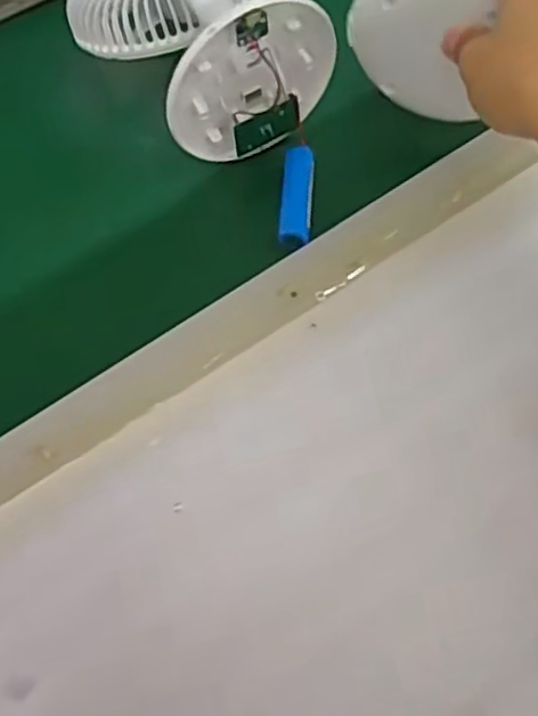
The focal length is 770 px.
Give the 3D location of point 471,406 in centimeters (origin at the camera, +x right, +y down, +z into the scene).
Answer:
(10.4, 2.5, 39.2)

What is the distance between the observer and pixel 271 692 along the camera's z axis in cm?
33.9

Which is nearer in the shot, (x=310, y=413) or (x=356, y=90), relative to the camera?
(x=310, y=413)

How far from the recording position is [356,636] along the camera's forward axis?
0.346 metres

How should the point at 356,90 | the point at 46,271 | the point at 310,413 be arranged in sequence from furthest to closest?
the point at 46,271 > the point at 356,90 > the point at 310,413

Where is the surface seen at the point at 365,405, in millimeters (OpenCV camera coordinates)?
(50, 25, 398)

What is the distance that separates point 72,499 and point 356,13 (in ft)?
1.004

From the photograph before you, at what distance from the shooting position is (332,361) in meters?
0.410

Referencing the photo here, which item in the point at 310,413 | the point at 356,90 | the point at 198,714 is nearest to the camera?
the point at 198,714

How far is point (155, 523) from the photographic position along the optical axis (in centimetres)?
37.0

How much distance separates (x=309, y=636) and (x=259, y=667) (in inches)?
1.03

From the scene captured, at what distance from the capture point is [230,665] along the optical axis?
34.6 cm

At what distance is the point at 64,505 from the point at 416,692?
0.598 feet

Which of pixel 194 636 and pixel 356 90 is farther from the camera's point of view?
pixel 356 90

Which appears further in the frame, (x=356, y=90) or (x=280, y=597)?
(x=356, y=90)

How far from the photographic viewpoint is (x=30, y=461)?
0.402 meters

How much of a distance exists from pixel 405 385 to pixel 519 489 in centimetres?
7.6

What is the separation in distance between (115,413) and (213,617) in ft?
0.385

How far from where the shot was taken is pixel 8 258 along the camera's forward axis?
574mm

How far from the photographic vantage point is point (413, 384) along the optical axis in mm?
399

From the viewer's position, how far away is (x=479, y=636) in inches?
13.47

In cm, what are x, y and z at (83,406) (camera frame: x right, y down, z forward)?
(-9.8, 2.6, 40.7)

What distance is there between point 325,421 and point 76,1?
0.336m
